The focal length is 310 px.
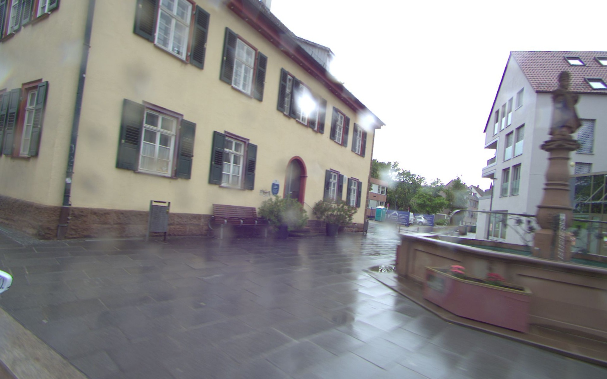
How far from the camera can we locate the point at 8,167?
733cm

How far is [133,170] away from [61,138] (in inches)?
60.0

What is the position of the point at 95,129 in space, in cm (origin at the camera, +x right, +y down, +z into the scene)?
(-450, -143, 671)

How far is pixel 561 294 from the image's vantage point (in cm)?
440

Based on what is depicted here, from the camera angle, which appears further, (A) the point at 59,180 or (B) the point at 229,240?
(B) the point at 229,240

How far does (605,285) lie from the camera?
13.7 feet

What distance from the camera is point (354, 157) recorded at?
1832cm

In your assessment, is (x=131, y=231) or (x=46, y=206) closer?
(x=46, y=206)

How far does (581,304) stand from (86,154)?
899 centimetres

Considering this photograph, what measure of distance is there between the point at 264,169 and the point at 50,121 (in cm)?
637

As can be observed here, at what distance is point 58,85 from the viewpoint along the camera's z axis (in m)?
6.30

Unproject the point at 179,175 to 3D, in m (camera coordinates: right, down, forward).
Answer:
(-3.41, -0.60, 8.47)

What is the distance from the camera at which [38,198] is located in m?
6.29

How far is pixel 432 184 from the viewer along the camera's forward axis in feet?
198

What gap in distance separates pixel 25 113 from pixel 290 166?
8.55 m

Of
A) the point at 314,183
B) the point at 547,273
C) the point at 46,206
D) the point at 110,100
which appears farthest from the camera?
the point at 314,183

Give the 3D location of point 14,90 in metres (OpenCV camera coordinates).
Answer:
(-6.94, -2.47, 7.45)

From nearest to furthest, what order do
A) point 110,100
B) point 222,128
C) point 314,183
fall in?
point 110,100
point 222,128
point 314,183

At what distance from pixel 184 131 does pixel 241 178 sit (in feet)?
8.72

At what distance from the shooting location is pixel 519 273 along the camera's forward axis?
4675 mm

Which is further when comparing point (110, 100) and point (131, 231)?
point (131, 231)

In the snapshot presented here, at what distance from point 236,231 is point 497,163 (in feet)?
87.7

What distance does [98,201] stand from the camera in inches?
268
